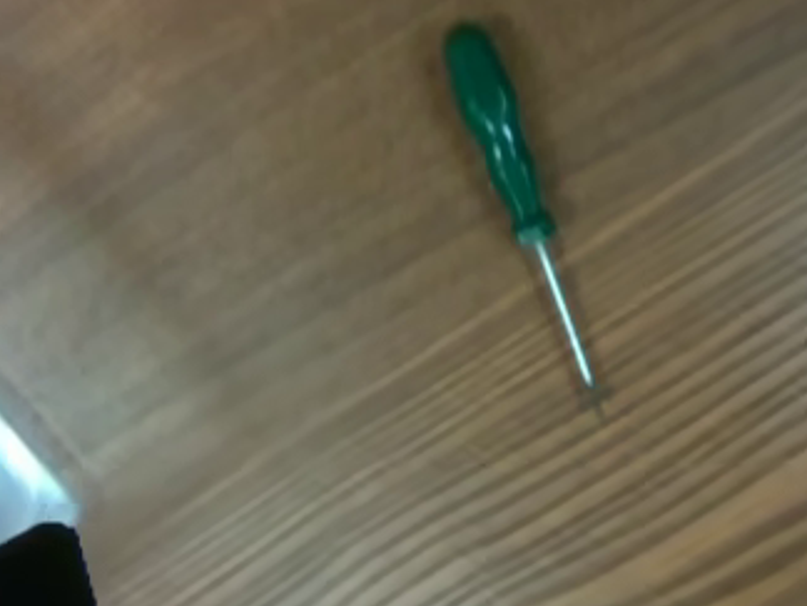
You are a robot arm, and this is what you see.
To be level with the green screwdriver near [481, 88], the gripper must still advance 18.6 cm.
